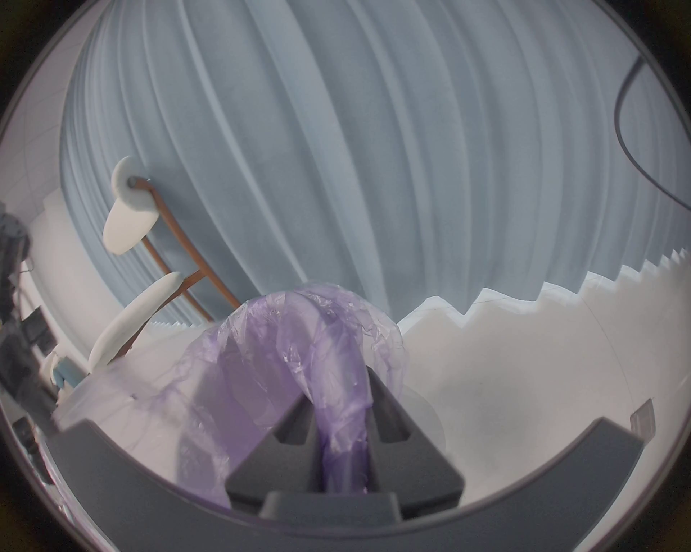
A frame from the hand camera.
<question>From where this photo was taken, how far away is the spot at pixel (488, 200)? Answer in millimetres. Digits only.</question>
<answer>300</answer>
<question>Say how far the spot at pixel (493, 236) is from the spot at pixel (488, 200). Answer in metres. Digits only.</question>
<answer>0.10</answer>
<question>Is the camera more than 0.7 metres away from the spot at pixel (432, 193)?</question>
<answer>no</answer>
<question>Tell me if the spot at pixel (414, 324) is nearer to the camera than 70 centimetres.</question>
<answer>yes</answer>
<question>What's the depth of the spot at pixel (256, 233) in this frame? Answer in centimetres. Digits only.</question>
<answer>50</answer>
